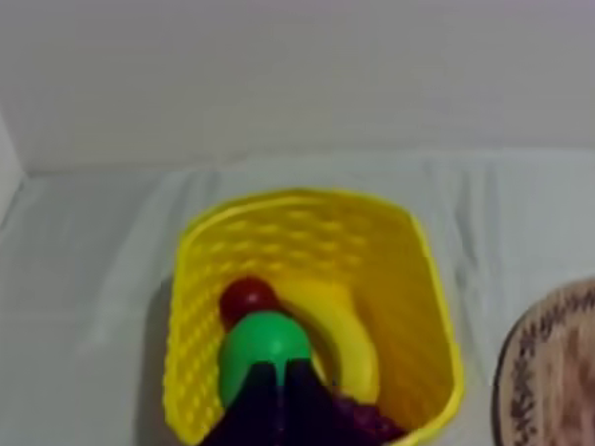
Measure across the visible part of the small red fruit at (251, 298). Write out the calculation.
Actual size ≈ 4.8 cm
Edge pixels: (220, 310), (272, 290)
Size in pixels = √((272 − 220)² + (310 − 290)²) = 56 px
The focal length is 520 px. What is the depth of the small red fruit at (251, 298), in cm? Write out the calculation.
Depth = focal length × actual size ÷ size in pixels = 520 × 4.8 ÷ 56 = 44.6 cm
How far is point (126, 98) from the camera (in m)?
0.60
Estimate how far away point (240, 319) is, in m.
0.43
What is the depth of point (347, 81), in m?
0.58
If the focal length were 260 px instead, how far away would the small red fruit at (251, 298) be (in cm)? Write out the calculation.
Depth = focal length × actual size ÷ size in pixels = 260 × 4.8 ÷ 56 = 22.3 cm
